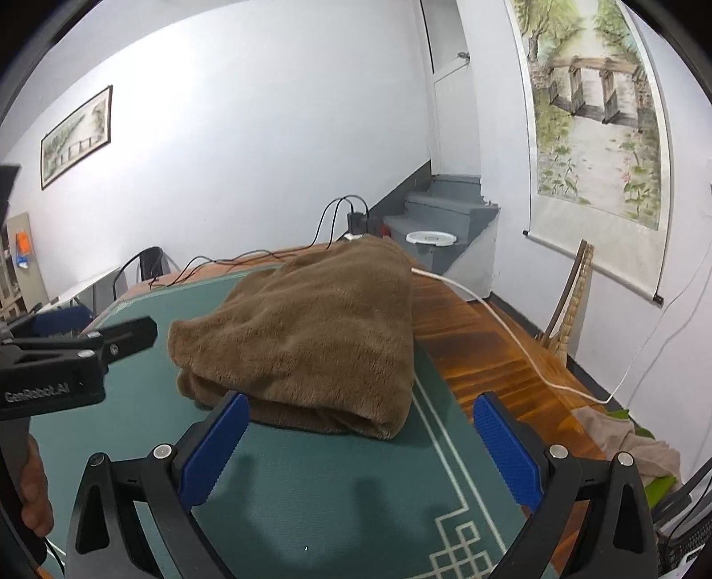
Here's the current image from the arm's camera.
[request] Which is further into the scene, point <274, 198> or point <499, 325>?
[reply] Point <274, 198> is the more distant one.
[request] In the actual world, point <169, 257> is how far from point <274, 198>? A rough figure will do.
[reply] About 1.02 m apart.
[request] Depth of point <268, 462> from the viewer? A rough figure will do.
[reply] About 0.18 m.
[request] From the camera, how far is point <358, 325>? A rough figure will do.
[reply] 0.20 m from the camera.
[request] Tell me how far into the scene point <450, 91> sits, measured from the camera. A rough figure will do.
[reply] It's roughly 1.43 m from the lens.
